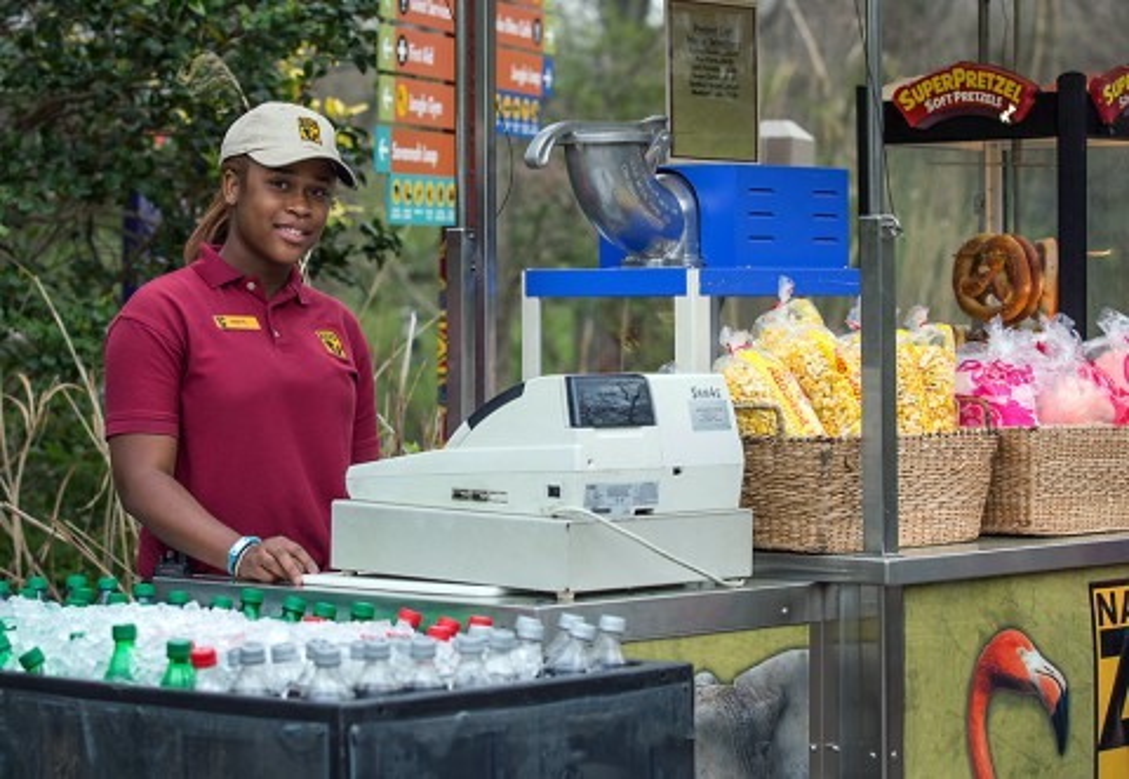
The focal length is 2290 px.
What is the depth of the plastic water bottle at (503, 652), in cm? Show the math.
Edge pixels: (499, 628), (502, 683)
True span ≈ 7.3 cm
Span in pixels = sqrt((502 - 499)^2 + (683 - 628)^2) = 55 px
Depth = focal length * true span / span in pixels = 2290 * 7.3 / 55 = 303.9 cm
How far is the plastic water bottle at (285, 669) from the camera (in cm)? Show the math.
Edge pixels: (286, 641), (287, 697)
True span ≈ 7.2 cm
Span in pixels = sqrt((287 - 286)^2 + (697 - 641)^2) = 56 px
Depth = focal length * true span / span in pixels = 2290 * 7.2 / 56 = 294.4 cm
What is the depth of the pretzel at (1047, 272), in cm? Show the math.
Edge pixels: (1047, 237), (1049, 317)
True span ≈ 18.0 cm
Span in pixels = sqrt((1049 - 1047)^2 + (317 - 237)^2) = 80 px
Depth = focal length * true span / span in pixels = 2290 * 18.0 / 80 = 515.2 cm
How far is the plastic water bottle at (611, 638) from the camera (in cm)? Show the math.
Edge pixels: (609, 614), (608, 668)
True span ≈ 7.6 cm
Span in pixels = sqrt((609 - 608)^2 + (668 - 614)^2) = 54 px
Depth = focal length * true span / span in pixels = 2290 * 7.6 / 54 = 322.3 cm
